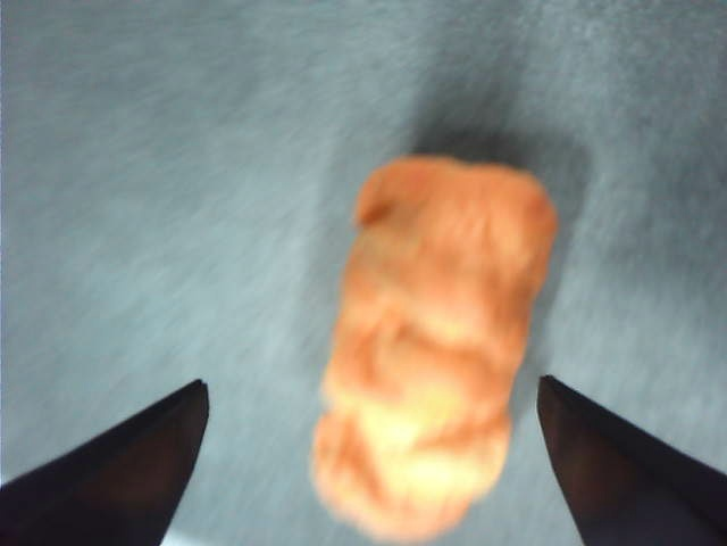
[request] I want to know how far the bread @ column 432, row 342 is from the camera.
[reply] 128 millimetres
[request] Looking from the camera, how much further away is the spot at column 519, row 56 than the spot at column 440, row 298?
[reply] 26 millimetres
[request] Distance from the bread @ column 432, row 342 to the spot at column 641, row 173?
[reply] 81 millimetres
